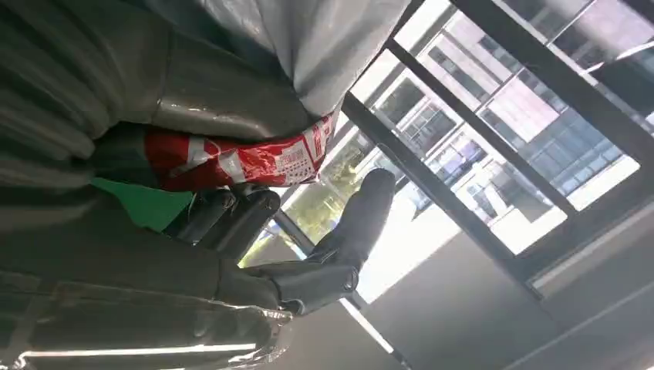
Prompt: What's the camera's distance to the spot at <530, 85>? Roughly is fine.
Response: Approx. 2.6 metres.

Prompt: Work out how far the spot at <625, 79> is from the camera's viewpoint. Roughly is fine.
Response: Approx. 2.4 metres.

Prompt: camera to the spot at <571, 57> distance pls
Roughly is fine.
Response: Approx. 2.5 metres.

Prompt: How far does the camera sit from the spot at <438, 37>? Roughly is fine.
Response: Approx. 2.8 metres.

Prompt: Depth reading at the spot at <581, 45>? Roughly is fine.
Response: Approx. 2.4 metres.

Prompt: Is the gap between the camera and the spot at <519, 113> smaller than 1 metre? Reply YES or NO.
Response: NO.

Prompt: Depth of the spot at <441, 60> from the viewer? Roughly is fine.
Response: Approx. 2.8 metres.

